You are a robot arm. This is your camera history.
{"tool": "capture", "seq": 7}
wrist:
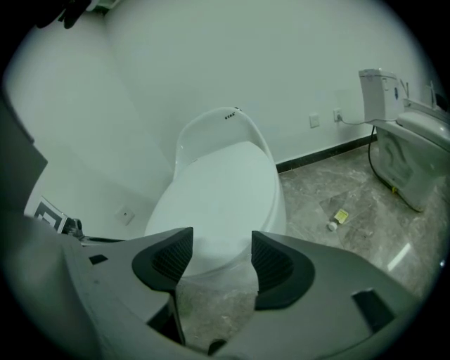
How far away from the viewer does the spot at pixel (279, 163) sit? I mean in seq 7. 766 mm
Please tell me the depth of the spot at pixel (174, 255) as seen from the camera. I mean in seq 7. 63 mm
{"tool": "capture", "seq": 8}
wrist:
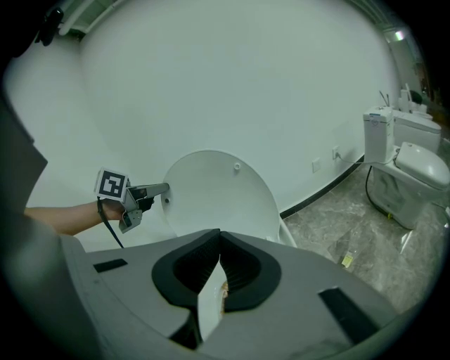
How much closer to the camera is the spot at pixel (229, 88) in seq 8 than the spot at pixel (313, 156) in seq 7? 245 mm
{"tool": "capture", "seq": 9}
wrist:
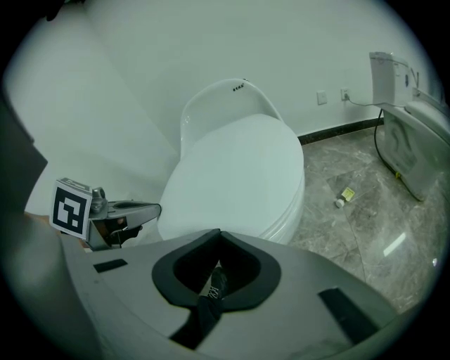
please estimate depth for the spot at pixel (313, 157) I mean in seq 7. 690 mm
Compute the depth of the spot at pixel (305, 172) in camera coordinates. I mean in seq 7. 691 mm
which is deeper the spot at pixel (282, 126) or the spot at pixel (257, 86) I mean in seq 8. the spot at pixel (282, 126)
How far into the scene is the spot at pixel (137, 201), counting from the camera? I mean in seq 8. 227 mm
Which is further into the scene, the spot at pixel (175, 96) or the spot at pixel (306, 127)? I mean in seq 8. the spot at pixel (306, 127)
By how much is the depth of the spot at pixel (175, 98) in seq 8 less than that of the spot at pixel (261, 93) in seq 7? 90 mm
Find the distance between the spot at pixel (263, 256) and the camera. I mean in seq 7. 68 mm
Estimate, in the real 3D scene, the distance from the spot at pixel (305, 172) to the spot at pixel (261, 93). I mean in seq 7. 641 mm
